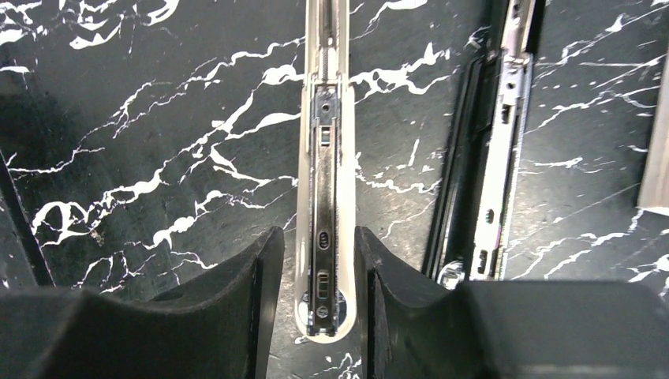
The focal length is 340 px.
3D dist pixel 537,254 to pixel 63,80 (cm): 31.8
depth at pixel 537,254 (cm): 20.2
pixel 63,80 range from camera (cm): 22.1
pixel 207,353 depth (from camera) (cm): 6.2
